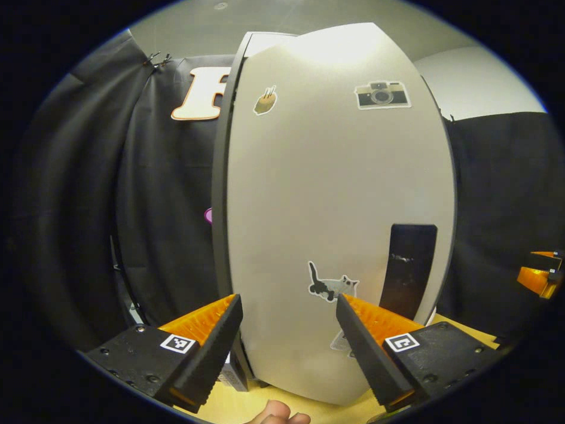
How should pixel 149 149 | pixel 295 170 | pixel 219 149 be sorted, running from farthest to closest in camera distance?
pixel 149 149, pixel 219 149, pixel 295 170

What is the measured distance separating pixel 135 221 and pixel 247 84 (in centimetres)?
55.3

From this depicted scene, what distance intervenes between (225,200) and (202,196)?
36.0cm

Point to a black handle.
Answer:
[408,268]

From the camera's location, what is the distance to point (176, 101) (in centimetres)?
49.5

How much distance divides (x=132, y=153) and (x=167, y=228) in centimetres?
31.4

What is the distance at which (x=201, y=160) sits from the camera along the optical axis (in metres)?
0.547

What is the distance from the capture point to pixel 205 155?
54.8 cm

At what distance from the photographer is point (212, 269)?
57.8 cm

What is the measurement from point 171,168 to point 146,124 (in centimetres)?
22.8

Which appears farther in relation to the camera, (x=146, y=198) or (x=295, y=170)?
(x=146, y=198)

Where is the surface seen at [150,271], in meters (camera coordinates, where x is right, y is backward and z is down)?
(-0.451, -0.507, 0.227)

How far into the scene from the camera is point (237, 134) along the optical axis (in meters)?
0.239

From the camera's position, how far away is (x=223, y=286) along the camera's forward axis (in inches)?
10.01

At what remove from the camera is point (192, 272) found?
56.7cm

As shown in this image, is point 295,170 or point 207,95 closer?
point 295,170

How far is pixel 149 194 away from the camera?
0.507 metres

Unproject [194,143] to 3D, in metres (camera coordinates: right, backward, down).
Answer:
(-0.286, -0.537, -0.253)
